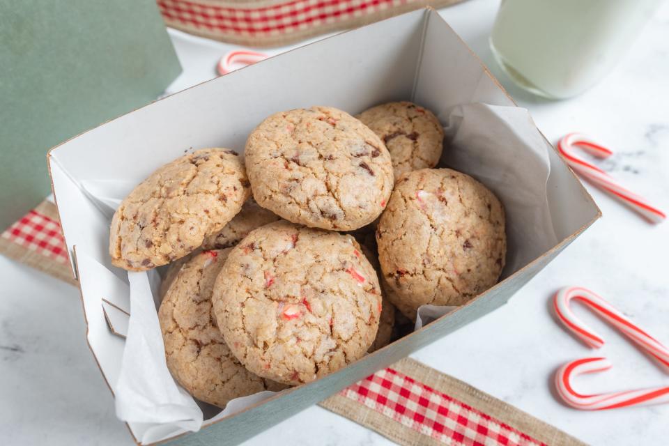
Could you tell me how long the candy cane at (602, 175) is in the real world (millimetres)?
64 millimeters
Does the cookie at (297, 302) fit in 100 millimeters of space side to side? Write 1 for yes and 0 for no.
1
Which of the two, the red and white striped candy cane at (238, 59) or the cookie at (297, 302), is further from the camera?
The red and white striped candy cane
What's the camera's distance to the candy cane at (602, 175) (millimetres)?
371 millimeters
